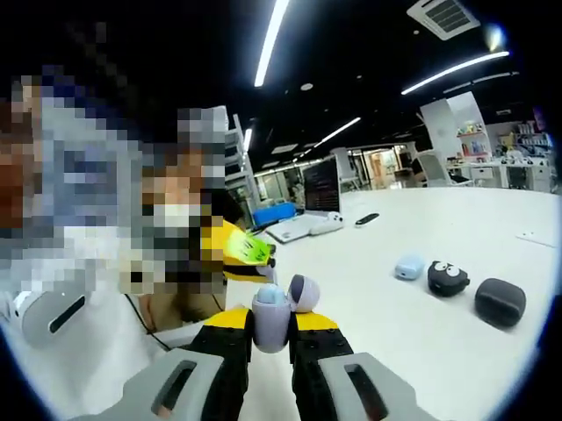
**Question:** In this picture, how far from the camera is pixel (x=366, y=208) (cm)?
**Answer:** About 80.4 cm.

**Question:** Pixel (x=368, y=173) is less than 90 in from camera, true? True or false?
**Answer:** False.

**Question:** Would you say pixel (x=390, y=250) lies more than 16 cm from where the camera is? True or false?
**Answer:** True.

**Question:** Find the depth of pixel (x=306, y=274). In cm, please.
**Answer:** About 37.4 cm.

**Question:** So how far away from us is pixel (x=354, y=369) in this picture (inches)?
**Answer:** About 1.9 in.

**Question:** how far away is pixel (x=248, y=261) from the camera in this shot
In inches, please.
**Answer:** About 4.8 in.

